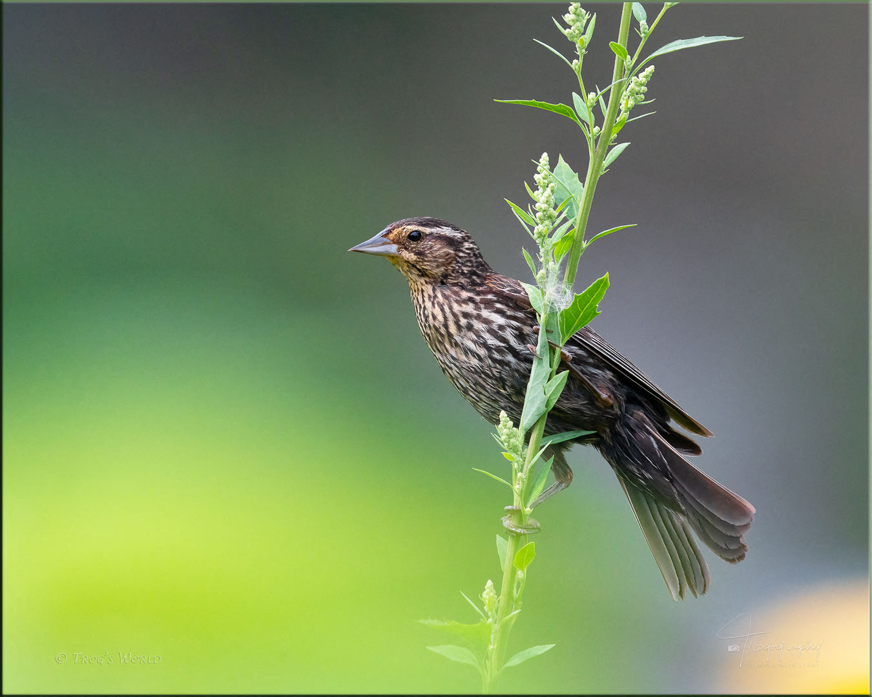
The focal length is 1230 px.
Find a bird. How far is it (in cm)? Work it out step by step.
Position in the image: (590, 398)
Endpoints: (387, 228), (743, 559)
Size in the image = √((743 − 387)² + (559 − 228)²) = 486 px
Physical size ≈ 20.2 cm
Distance = focal length × physical size / size in the image = 1230 × 20.2 / 486 = 51.1 cm
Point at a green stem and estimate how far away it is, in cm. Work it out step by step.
Position in the image: (540, 426)
Endpoints: (482, 687), (629, 2)
Size in the image = √((629 − 482)² + (687 − 2)²) = 701 px
Physical size ≈ 21.4 cm
Distance = focal length × physical size / size in the image = 1230 × 21.4 / 701 = 37.5 cm
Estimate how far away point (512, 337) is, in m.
0.504
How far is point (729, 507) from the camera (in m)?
0.482
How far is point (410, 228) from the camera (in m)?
0.533
